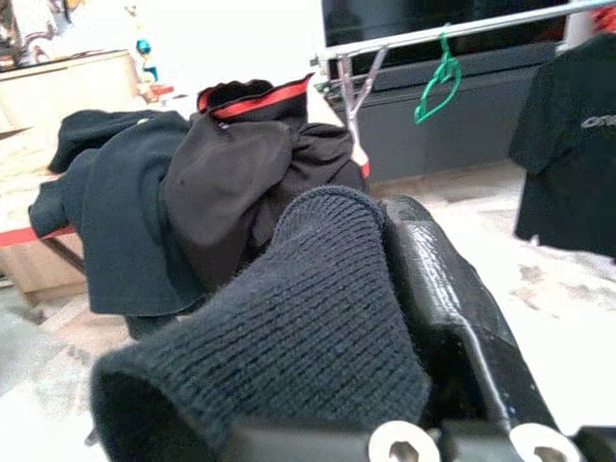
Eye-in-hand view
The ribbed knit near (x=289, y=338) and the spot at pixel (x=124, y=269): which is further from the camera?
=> It's the spot at pixel (x=124, y=269).
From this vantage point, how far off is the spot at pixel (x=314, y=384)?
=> I'd estimate 6.4cm.
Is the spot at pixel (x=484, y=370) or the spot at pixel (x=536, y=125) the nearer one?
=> The spot at pixel (x=484, y=370), by the look of it.
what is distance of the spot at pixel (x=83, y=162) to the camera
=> I'd say 48.0cm.
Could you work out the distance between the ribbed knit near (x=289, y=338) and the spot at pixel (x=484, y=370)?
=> My estimate is 3.5cm.
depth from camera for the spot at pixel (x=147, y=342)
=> About 6.6cm from the camera.
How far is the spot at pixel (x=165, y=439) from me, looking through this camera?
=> Maybe 7.0cm.
